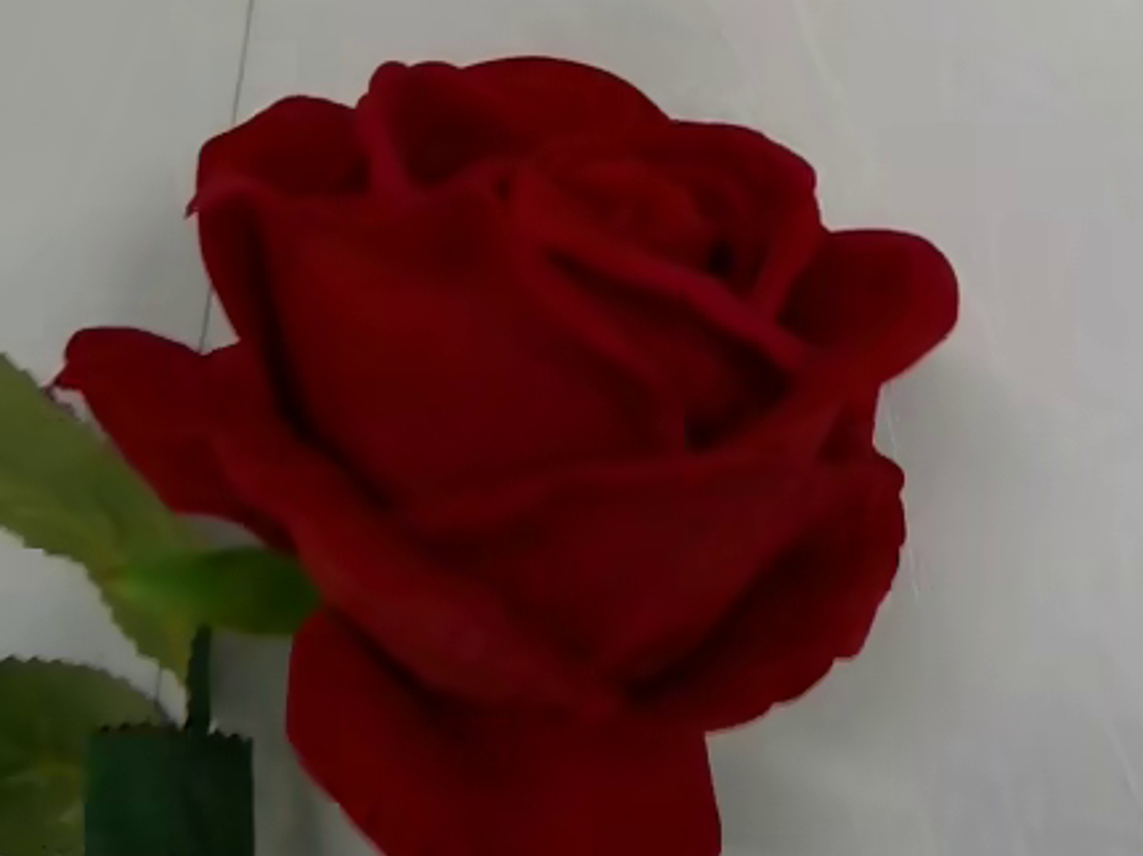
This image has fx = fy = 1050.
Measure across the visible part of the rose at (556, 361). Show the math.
Real size ≈ 7.3 cm
Edges: (300, 751), (713, 125)
Size in the image = √((713 − 300)² + (751 − 125)²) = 750 px
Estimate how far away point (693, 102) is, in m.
0.141
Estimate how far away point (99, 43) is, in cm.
14.6
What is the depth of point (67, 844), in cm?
15.3
